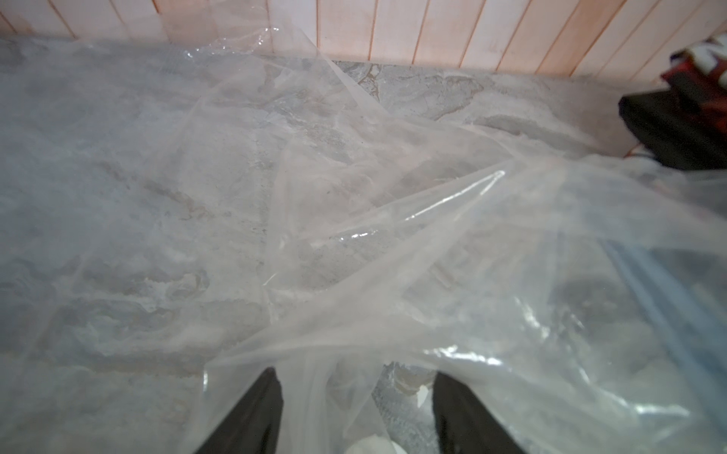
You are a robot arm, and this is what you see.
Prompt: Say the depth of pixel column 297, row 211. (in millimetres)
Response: 226 millimetres.

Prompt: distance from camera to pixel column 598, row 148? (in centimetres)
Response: 31.8 centimetres.

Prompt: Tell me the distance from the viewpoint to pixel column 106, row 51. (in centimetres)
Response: 30.1 centimetres.

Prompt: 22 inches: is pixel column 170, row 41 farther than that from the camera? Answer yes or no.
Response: No.

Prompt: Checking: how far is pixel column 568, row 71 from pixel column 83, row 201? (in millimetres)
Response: 646 millimetres.

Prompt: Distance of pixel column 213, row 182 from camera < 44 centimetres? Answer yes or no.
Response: Yes.

